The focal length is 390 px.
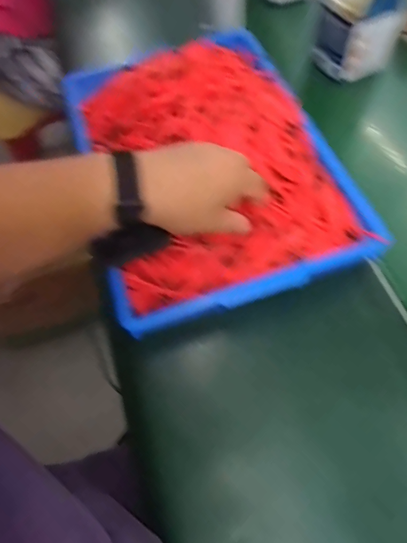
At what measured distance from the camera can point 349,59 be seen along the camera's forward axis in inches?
22.03

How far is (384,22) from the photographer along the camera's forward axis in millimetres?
535

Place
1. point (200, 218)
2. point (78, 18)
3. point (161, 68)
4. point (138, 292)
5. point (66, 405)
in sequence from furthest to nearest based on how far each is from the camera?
point (66, 405)
point (78, 18)
point (161, 68)
point (138, 292)
point (200, 218)

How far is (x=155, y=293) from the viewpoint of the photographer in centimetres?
39.8

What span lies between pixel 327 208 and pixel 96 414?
1.041 m

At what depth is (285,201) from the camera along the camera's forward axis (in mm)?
440

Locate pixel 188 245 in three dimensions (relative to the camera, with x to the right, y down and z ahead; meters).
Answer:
(-0.016, -0.029, 0.428)

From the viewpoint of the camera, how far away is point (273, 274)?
38.6cm

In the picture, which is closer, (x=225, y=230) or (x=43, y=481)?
(x=43, y=481)

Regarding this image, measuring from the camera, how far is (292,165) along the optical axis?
0.455 m

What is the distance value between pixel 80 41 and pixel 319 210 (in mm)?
1034

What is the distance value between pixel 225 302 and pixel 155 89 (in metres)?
0.289

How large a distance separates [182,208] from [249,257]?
12.5cm

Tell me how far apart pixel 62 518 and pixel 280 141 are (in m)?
0.421

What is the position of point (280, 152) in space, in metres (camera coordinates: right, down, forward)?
(0.092, -0.142, 0.458)

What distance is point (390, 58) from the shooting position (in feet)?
2.103

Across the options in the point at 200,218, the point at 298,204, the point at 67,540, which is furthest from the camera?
the point at 298,204

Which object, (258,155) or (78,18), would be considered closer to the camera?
(258,155)

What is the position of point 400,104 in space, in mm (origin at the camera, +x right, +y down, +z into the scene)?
(392, -332, 766)

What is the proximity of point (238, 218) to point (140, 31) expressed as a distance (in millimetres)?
1086

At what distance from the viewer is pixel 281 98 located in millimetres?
496

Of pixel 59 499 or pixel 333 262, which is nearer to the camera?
pixel 59 499

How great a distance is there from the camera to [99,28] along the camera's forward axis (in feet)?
3.696
